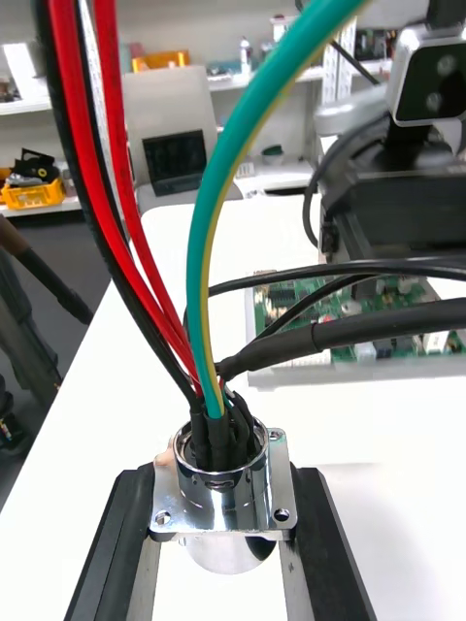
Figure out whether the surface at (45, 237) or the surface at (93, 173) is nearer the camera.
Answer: The surface at (93, 173)
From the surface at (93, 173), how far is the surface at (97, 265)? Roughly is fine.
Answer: About 222 centimetres
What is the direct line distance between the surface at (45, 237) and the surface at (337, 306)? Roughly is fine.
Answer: About 258 centimetres
